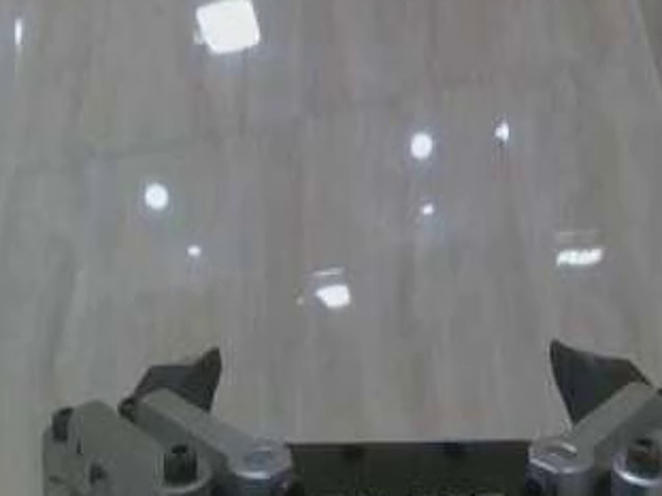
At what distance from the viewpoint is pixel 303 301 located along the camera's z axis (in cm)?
75.0

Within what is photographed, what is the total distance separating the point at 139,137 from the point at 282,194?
0.198 meters

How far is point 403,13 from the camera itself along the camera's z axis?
2.728 feet

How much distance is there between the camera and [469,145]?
765mm

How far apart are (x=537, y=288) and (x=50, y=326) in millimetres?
539

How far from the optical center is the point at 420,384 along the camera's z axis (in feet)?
2.270

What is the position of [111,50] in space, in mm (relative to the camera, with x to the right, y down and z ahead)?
(-287, -196, 896)

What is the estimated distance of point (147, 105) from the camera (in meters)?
0.862

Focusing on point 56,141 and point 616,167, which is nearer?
point 616,167

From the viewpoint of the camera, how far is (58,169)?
2.820ft

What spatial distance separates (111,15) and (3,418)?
39.9cm

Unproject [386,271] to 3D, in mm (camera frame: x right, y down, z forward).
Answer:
(59, 17, 740)

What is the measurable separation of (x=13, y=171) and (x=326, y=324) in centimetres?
43.5

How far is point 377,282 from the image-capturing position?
0.737 metres

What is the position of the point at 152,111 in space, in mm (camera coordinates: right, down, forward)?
(-223, -129, 858)

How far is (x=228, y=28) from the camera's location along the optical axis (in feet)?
2.865

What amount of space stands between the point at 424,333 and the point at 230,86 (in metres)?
0.338

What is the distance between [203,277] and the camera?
783 mm

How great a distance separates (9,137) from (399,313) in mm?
533

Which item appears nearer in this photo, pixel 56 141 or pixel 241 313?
pixel 241 313
